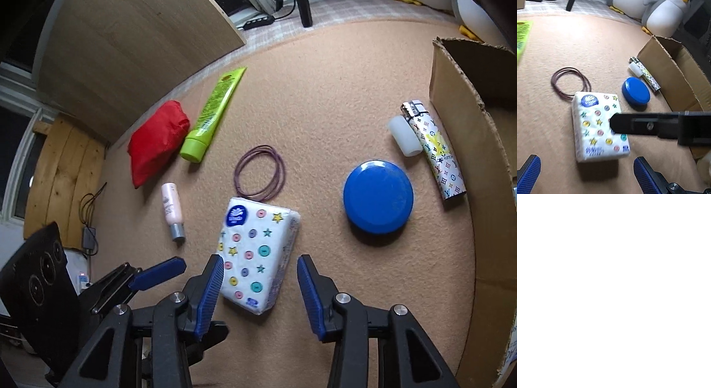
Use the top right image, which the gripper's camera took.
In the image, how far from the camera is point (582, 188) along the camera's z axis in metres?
0.124

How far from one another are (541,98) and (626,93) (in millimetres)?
123

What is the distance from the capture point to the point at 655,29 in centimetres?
42.9

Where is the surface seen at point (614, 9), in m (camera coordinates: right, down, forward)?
(0.017, -0.323, 0.452)

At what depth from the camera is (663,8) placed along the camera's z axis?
37.4 cm

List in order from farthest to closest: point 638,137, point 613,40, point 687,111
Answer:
point 613,40
point 687,111
point 638,137

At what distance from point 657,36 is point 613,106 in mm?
209

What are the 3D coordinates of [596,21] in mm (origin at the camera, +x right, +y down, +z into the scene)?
(-36, -197, 330)

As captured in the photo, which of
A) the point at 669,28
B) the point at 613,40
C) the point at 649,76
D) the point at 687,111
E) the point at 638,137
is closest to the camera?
the point at 638,137

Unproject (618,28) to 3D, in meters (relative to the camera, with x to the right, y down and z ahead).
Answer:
(0.019, -0.190, 0.361)

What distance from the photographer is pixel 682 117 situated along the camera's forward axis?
0.079 meters

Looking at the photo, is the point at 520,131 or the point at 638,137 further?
the point at 638,137

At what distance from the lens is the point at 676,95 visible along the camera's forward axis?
0.842ft

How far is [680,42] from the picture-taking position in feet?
2.263

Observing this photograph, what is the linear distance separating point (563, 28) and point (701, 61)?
86.0 cm

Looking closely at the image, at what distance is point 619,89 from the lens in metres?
0.227

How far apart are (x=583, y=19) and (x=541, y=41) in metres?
0.148

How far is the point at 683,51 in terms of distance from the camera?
1.222 feet

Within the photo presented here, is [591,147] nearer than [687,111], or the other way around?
[591,147]

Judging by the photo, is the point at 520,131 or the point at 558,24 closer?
the point at 520,131

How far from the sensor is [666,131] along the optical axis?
99 mm

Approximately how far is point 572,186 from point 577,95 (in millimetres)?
99

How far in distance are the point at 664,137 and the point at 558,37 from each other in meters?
0.237
